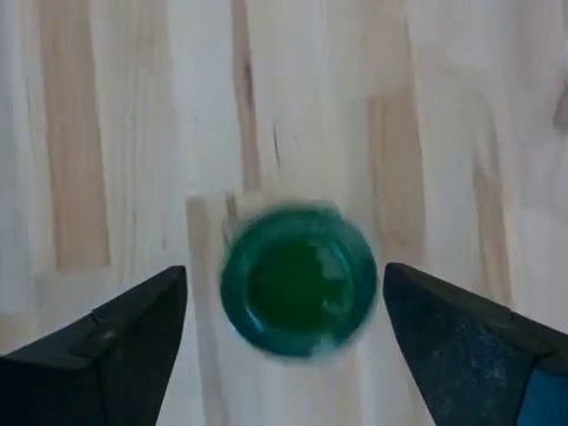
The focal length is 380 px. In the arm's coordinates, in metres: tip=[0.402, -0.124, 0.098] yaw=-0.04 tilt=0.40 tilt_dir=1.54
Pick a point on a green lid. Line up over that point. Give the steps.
Green lid: pixel (298, 281)
Going straight down, the gripper lands at: (282, 282)
Offset right in the image ≈ 0.004 m
Offset up in the image ≈ 0.001 m
Image right, in the arm's axes = (cos(yaw), sin(yaw)) = (cos(-0.04), sin(-0.04)) = (0.999, -0.040)
Image up, in the arm's axes = (-sin(yaw), cos(yaw)) = (0.040, 0.999)
Move = offset right * image right + offset up * image up = 0.004 * (0.999, -0.040) + 0.001 * (0.040, 0.999) = (0.004, 0.001) m
Target = tip + move = (0.402, -0.124) + (0.004, 0.001) = (0.406, -0.123) m
Length of the move = sqrt(0.004^2 + 0.001^2) = 0.004 m
Lined up to begin with (within 0.02 m)? 0.004 < 0.02, so yes
